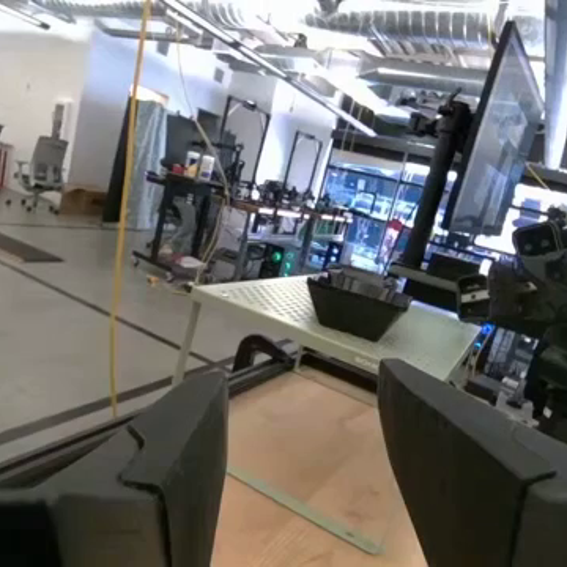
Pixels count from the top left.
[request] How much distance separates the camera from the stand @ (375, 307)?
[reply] 427 mm
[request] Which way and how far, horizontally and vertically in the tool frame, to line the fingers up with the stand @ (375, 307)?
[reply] 93 mm right; 105 mm down
